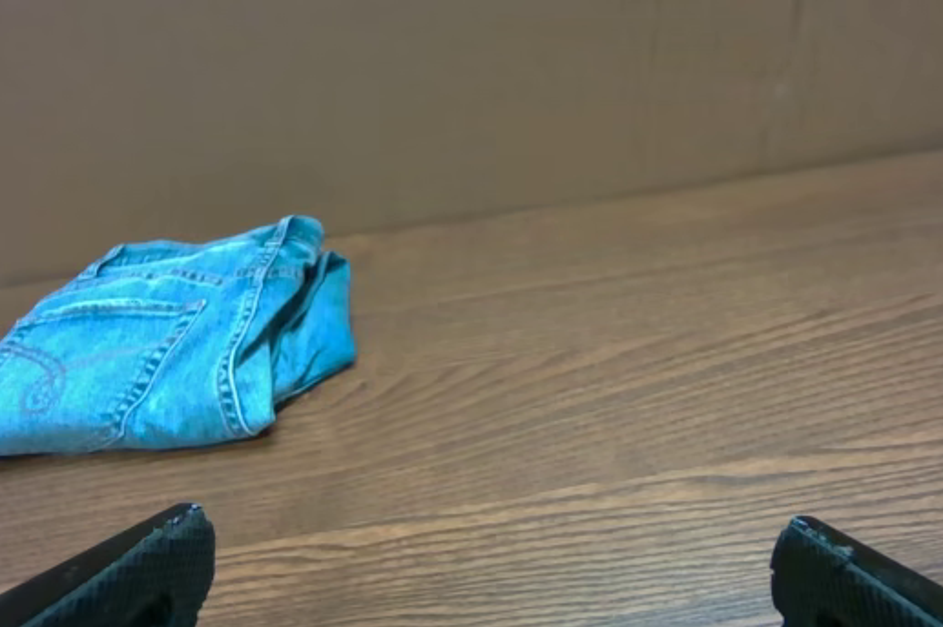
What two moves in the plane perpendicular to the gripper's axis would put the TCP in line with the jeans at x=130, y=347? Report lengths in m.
left: 0.240 and down: 0.107

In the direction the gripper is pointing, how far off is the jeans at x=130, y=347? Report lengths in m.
0.268

